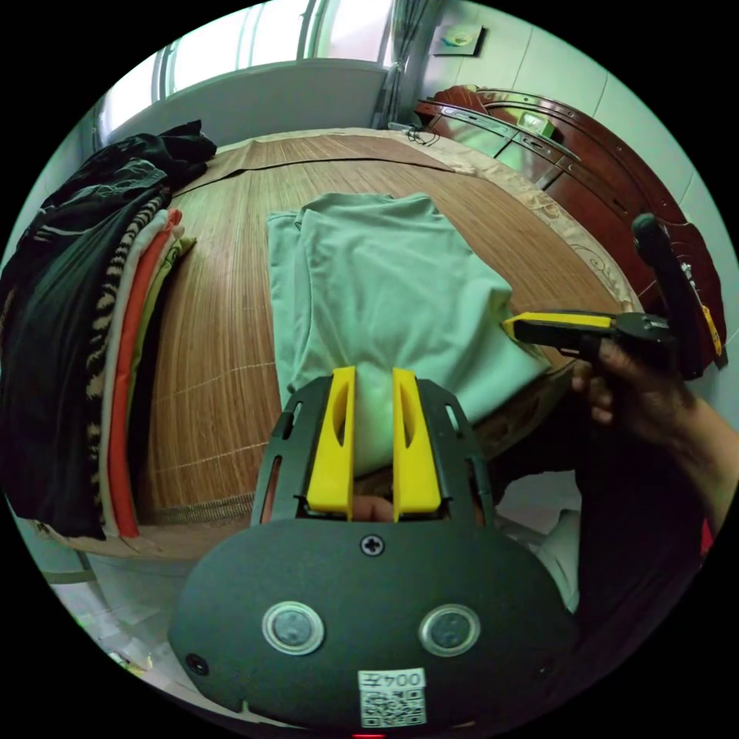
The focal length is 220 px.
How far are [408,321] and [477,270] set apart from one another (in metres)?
0.205

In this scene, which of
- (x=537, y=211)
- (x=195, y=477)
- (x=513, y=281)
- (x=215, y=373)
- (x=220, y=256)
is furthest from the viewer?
(x=537, y=211)

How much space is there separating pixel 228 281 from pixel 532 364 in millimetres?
450

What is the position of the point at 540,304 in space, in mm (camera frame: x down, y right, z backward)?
(-142, 327, -338)

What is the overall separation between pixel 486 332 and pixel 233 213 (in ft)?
1.842

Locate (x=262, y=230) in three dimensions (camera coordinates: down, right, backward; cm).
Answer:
(-27.1, -20.7, -31.8)

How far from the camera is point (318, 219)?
28.7 cm

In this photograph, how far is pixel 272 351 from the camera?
0.224 m

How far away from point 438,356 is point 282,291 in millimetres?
205

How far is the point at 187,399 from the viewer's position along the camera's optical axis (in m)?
0.188

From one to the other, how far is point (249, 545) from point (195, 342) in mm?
272

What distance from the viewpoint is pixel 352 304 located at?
0.777ft

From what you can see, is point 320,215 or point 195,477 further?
point 320,215

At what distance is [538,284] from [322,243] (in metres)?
0.448

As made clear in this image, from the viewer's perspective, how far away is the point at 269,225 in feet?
1.002

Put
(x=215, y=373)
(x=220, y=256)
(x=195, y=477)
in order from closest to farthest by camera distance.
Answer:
1. (x=195, y=477)
2. (x=215, y=373)
3. (x=220, y=256)

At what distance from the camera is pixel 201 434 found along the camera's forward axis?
17.7 centimetres

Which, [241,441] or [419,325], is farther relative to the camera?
[419,325]

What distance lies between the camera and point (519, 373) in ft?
0.795

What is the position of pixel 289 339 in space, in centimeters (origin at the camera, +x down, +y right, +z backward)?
(-3.9, -8.9, -22.0)

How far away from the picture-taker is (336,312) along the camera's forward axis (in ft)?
0.744

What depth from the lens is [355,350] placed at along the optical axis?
0.218 meters

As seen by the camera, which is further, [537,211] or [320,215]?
[537,211]
